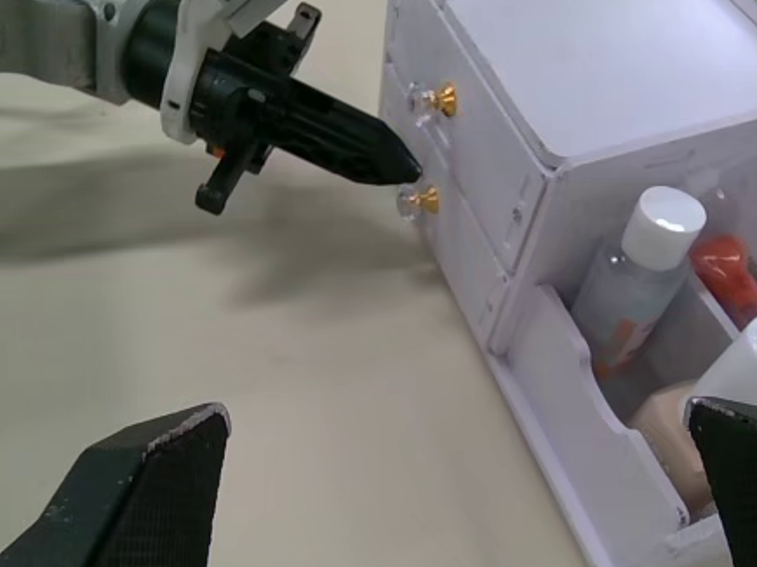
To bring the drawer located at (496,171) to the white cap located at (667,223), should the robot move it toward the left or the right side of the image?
Right
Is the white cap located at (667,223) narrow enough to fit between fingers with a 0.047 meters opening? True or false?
True
